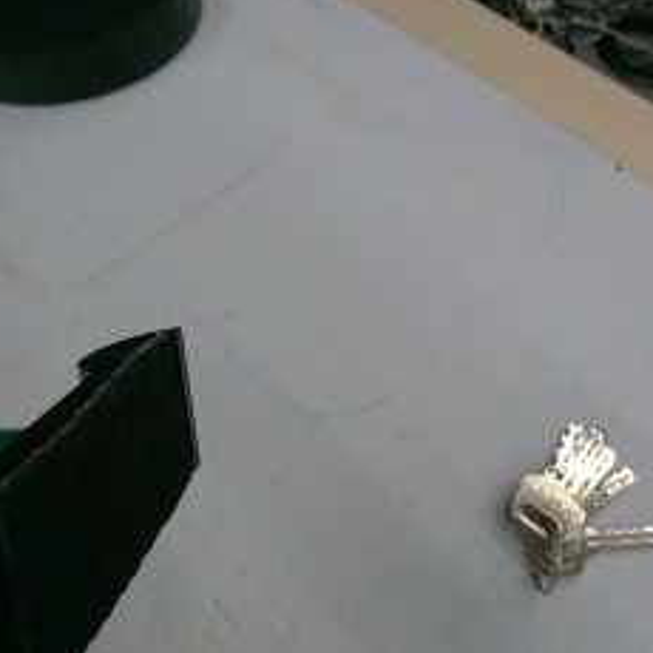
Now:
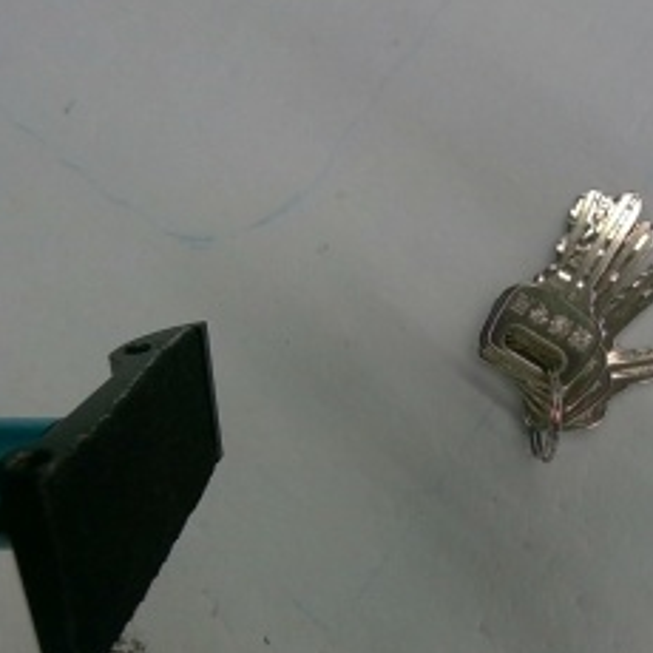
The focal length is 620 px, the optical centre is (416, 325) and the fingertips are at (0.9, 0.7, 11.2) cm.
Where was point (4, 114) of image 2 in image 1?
[182, 309]
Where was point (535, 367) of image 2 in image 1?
[540, 531]
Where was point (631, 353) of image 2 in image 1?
[600, 530]
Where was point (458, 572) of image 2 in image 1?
out of view
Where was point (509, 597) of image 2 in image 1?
out of view
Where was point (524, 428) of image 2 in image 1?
[528, 573]
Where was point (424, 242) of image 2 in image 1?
[469, 439]
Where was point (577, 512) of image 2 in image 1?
[563, 637]
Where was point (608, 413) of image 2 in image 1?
[585, 568]
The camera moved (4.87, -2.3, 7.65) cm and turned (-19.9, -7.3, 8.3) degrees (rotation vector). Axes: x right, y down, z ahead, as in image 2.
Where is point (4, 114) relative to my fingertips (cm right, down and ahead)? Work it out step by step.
Match in image 1: (182, 309)
Lens distortion: small
With the camera's turn undone = (182, 309) rotated by (19.9, 7.3, -8.3) degrees = (242, 119)
Shift in x = 242 − 4 = 238 px
Pixels from centre = 242 − 416 = -174 px
Depth = (focal length × move right − pixels from centre × move ahead) / shift = (620 × 4.87 − (-174) × 7.65) / 238 = (3019.4 − (-1331.1)) / 238 = 4350.5 / 238 = 18.3 cm
Right of the camera ≈ -12.3 cm
Down from the camera ≈ -6.3 cm
Offset = (right, down, depth) − fingertips = (-12.3, -6.3, 18.3) − (0.9, 0.7, 11.2) = (-13.2, -7.0, 7.1) cm
Between the fingers? no
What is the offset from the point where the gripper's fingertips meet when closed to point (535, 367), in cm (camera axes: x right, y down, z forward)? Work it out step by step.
Match in image 1: (540, 531)
Lens distortion: small
With the camera's turn undone = (540, 531) rotated by (19.9, 7.3, -8.3) degrees = (630, 287)
Shift in x = 630 − 535 = 95 px
Pixels from centre = 630 − 416 = 214 px
Depth = (focal length × move right − pixels from centre × move ahead) / shift = (620 × 4.87 − 214 × 7.65) / 95 = (3019.4 − 1637.1) / 95 = 1382.3 / 95 = 14.6 cm
Right of the camera = (x − centre x) × depth / focal length = (535 − 416) × 14.6 / 620 = 2.8 cm
Down from the camera = (y − centre y) × depth / focal length = (367 − 325) × 14.6 / 620 = 1.0 cm
Offset = (right, down, depth) − fingertips = (2.8, 1.0, 14.6) − (0.9, 0.7, 11.2) = (1.9, 0.3, 3.4) cm
Between the fingers? no
